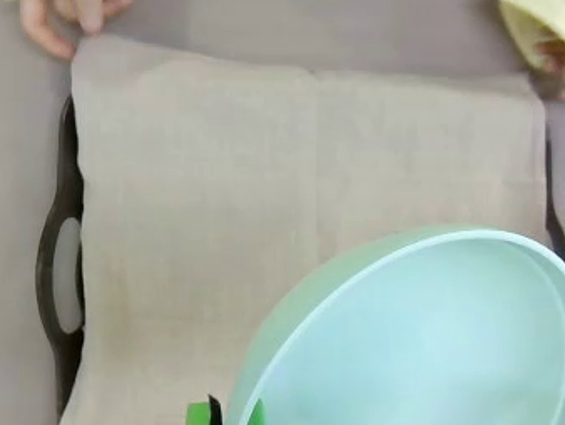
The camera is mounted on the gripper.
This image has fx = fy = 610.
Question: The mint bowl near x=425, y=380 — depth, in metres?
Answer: Approx. 0.176 metres.

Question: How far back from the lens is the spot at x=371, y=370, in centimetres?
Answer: Approx. 17.2 centimetres.

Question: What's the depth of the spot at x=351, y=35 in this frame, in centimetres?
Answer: Approx. 47.8 centimetres.

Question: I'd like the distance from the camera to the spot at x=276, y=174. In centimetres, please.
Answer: Approx. 45.7 centimetres.

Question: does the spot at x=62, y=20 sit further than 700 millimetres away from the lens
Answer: Nope.

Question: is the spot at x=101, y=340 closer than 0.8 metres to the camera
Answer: Yep.

